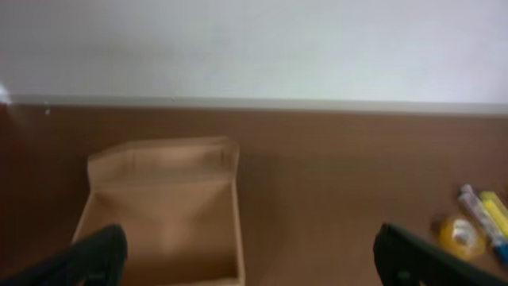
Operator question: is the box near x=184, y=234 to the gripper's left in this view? yes
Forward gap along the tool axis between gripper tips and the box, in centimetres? approximately 23.0 cm
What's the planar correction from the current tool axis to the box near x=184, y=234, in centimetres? left 11.1 cm and down 23.4 cm
